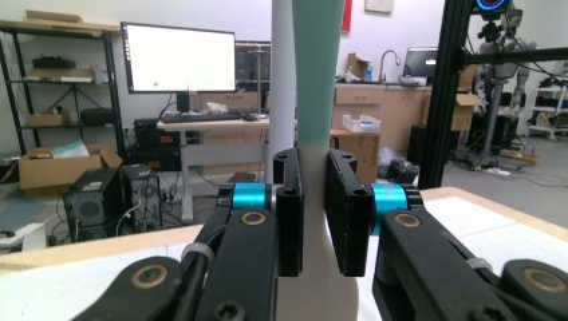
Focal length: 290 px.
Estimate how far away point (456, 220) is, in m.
0.528
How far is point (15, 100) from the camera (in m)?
2.385
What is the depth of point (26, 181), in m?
2.070
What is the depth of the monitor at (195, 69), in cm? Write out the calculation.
Physical size ~ 60.6 cm
Edge pixels: (125, 63), (234, 73)
Apparent size = sqrt((234 - 125)**2 + (73 - 63)**2) = 109 px
Distance from the camera = focal length * physical size / apparent size = 290 * 60.6 / 109 = 161.2 cm
